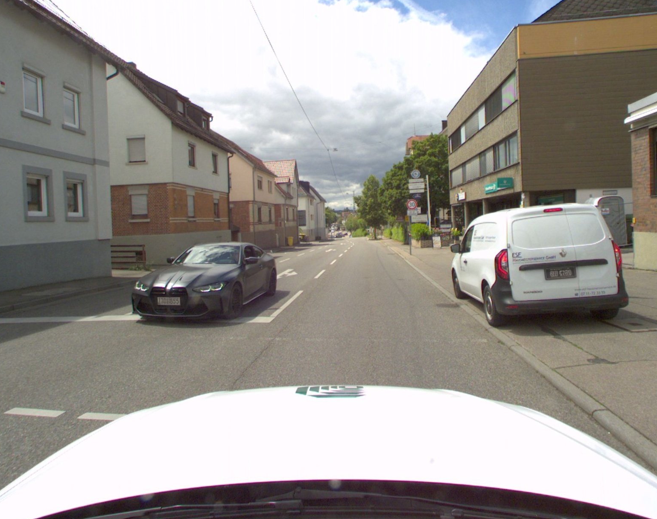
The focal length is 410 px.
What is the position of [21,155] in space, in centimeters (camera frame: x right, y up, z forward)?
(-908, 305, 1195)

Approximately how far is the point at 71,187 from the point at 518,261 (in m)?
16.0

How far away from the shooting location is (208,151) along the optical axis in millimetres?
26210

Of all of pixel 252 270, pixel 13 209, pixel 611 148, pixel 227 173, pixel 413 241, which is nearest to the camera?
pixel 252 270

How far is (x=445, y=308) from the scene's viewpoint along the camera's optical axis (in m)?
8.43

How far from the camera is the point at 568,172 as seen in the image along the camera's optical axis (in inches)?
773

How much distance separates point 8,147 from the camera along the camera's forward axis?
11467 millimetres

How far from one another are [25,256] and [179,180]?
35.7ft

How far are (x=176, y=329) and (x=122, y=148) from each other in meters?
18.0

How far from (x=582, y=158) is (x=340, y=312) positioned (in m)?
17.3

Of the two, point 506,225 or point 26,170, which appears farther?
point 26,170

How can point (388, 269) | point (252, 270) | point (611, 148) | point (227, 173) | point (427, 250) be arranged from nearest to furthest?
point (252, 270) < point (388, 269) < point (611, 148) < point (427, 250) < point (227, 173)

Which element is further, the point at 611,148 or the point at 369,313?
the point at 611,148

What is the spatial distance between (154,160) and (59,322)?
15246 millimetres

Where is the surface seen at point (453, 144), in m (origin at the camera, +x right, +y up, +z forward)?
(10.84, 9.91, 35.54)

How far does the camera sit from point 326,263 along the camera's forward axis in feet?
68.3

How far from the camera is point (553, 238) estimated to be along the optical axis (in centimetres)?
589

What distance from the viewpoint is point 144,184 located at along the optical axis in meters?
21.5

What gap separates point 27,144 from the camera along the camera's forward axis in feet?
39.8

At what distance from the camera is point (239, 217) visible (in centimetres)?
3667

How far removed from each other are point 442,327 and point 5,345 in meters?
6.78

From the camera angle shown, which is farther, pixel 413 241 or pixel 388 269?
pixel 413 241

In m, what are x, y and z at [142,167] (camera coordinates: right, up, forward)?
(-9.85, 4.81, 21.44)
